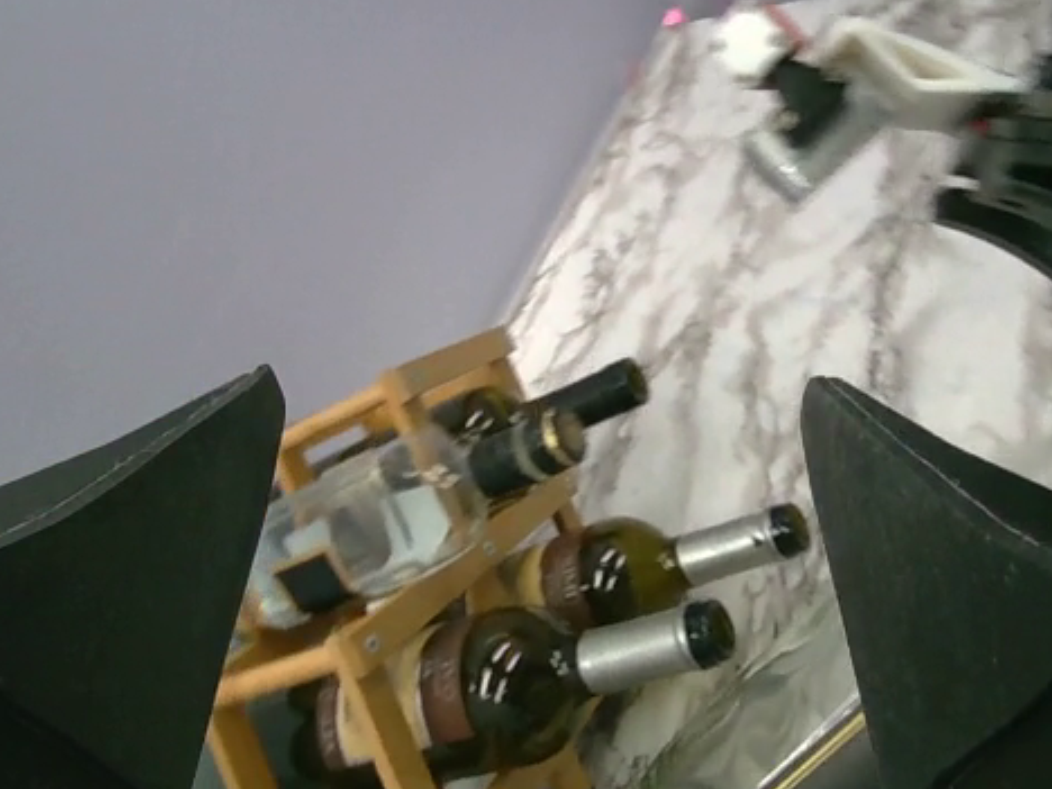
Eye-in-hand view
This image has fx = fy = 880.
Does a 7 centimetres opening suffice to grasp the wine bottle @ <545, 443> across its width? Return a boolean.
True

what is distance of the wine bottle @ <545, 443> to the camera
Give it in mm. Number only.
398

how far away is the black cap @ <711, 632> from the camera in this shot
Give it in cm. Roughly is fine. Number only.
38

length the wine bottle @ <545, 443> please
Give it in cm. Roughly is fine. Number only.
6

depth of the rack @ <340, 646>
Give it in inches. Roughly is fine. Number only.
15

